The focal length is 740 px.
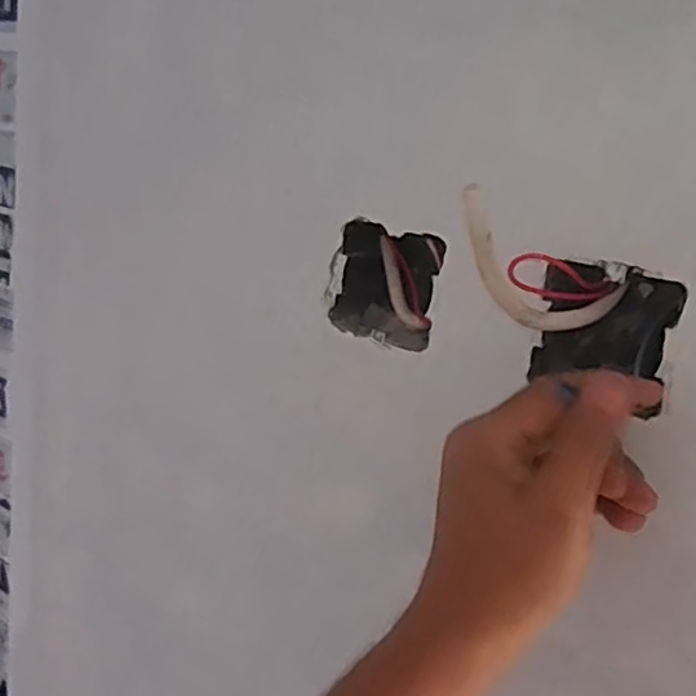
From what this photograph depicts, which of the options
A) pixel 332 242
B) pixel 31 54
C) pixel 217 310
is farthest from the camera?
pixel 31 54

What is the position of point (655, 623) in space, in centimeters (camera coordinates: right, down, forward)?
(14.4, 12.9, 35.3)

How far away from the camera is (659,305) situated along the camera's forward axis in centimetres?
37.5

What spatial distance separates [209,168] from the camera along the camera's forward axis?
471 millimetres

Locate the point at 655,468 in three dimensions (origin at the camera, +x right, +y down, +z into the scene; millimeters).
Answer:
(141, 55, 343)

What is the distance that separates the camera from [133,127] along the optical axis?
1.647ft

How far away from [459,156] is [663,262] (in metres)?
0.111

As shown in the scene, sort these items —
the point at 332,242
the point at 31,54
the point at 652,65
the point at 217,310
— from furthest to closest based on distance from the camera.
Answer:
the point at 31,54 > the point at 217,310 > the point at 332,242 > the point at 652,65

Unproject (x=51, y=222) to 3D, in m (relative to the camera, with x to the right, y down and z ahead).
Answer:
(-0.232, -0.098, 0.576)

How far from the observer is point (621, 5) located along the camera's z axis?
324 millimetres

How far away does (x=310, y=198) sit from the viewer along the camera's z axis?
428mm

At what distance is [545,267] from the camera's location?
0.362 metres

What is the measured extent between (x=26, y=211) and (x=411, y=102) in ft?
1.180

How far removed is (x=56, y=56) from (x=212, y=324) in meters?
0.240

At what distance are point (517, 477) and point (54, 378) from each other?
42.1 centimetres

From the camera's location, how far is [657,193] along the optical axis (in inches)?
12.96

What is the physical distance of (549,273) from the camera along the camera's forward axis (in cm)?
36.7

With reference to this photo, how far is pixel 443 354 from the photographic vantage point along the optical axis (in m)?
0.397

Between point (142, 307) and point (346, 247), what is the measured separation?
0.178 m

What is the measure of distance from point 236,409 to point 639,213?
0.263 metres

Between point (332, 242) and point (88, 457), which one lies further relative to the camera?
point (88, 457)

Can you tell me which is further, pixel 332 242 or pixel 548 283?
pixel 332 242

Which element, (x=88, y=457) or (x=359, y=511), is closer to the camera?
(x=359, y=511)
